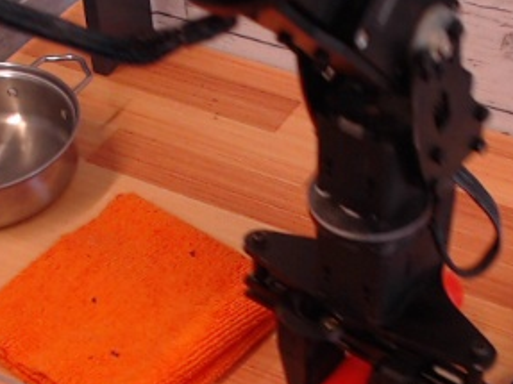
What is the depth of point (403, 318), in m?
0.371
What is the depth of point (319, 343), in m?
0.414
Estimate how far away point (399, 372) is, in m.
0.373
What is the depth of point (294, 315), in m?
0.392
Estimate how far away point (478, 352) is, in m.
0.360
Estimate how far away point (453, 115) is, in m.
0.321
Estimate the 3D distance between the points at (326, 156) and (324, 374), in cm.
12.0
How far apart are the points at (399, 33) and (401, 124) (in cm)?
4.5
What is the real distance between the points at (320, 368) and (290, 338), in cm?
2.9
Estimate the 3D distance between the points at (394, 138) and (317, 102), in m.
0.028
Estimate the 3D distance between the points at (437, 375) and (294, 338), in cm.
5.5
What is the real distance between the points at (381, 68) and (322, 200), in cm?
7.2
